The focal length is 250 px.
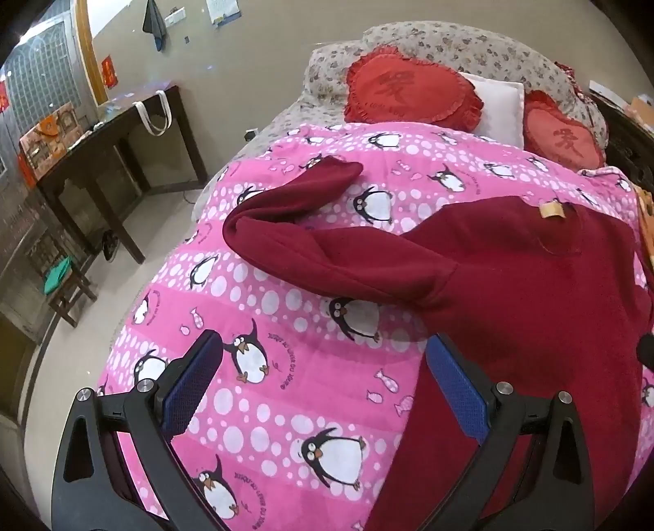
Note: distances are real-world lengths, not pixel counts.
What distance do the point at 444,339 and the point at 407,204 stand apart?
22.3 cm

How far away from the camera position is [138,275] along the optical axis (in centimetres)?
110.4

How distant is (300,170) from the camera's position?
35.1 centimetres

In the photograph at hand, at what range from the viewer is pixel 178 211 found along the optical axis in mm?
1438

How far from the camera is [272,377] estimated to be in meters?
0.203

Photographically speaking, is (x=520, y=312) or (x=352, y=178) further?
(x=352, y=178)

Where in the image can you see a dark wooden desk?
(108,135)

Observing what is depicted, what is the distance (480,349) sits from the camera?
170mm

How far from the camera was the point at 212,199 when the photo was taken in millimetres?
391

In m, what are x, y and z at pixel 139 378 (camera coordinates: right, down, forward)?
(-0.188, 0.113, 0.189)

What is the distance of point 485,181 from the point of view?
284 mm

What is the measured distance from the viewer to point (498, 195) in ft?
0.860

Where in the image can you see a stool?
(66, 286)

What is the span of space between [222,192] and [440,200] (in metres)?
0.333

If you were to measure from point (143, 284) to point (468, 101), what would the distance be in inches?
60.30

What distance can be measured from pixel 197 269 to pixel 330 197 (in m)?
0.183

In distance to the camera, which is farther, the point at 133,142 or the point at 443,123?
the point at 133,142

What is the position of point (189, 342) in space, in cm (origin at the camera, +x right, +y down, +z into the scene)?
(-13.3, 7.4, 21.5)

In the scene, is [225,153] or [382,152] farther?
[225,153]
